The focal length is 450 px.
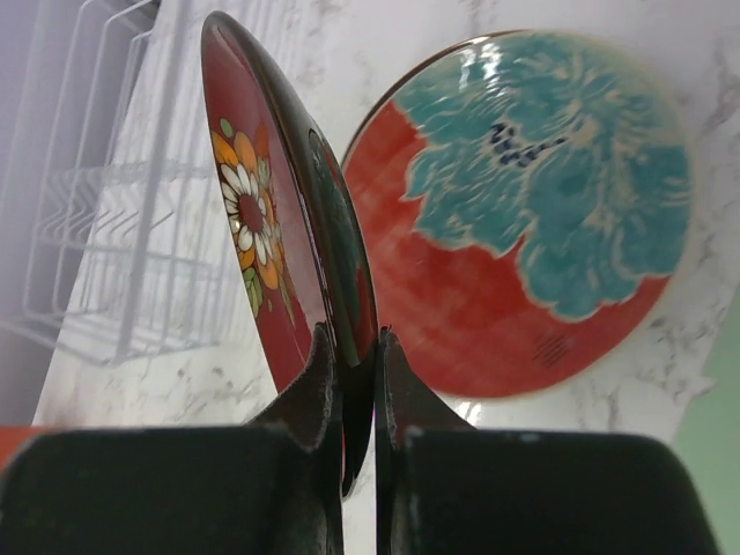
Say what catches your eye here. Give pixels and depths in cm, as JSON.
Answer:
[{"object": "big teal flower", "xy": [520, 220], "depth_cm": 26.1}]

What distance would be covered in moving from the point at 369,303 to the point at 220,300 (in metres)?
0.36

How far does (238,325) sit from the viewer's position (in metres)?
0.43

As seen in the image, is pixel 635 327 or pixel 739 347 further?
pixel 739 347

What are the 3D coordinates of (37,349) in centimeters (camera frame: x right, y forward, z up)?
(-50.1, 67.7, -10.8)

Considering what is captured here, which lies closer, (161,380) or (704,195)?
(704,195)

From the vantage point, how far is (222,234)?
46.6 cm

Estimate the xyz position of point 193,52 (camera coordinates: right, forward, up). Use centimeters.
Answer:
(-21.2, 54.4, 27.5)

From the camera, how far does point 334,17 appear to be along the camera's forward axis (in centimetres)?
41.6

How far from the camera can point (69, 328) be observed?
0.63m

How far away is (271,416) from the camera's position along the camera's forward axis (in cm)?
8.0

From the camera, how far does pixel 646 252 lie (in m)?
0.21

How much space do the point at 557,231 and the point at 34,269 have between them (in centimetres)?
70.2

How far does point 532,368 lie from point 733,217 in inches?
5.18

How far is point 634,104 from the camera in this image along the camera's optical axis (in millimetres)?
223

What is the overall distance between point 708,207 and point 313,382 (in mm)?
247

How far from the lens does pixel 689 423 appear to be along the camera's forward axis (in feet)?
0.76
